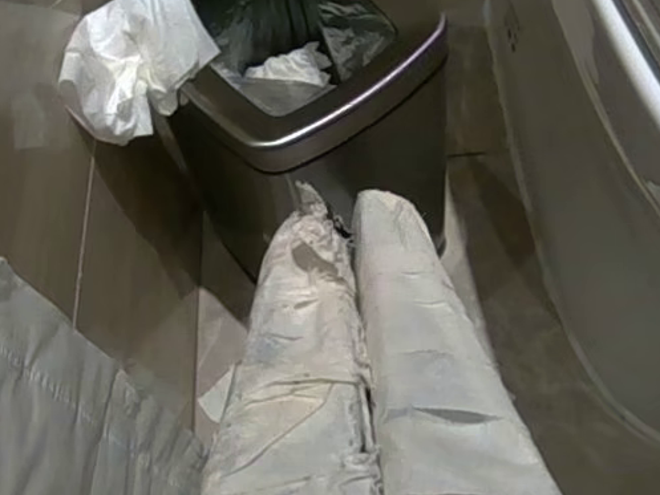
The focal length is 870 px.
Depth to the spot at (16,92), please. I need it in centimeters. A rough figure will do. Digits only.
47
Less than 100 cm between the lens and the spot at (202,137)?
yes
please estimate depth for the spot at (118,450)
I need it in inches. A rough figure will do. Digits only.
12
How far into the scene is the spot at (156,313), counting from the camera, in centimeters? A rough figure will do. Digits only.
70
